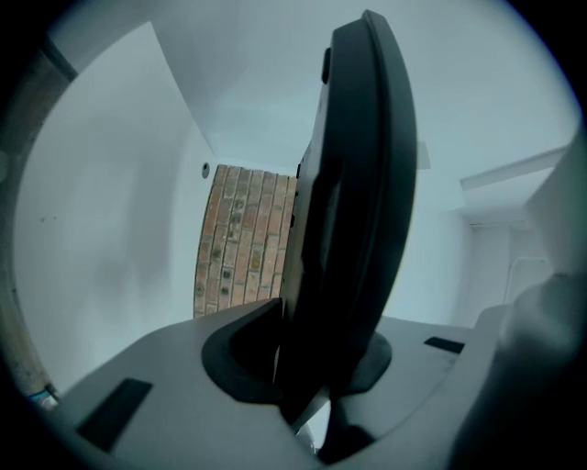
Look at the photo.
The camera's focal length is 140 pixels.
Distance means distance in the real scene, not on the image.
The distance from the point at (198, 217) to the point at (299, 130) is 60 centimetres.
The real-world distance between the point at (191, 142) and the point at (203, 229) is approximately 43 centimetres.
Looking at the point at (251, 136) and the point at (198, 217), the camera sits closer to the point at (251, 136).
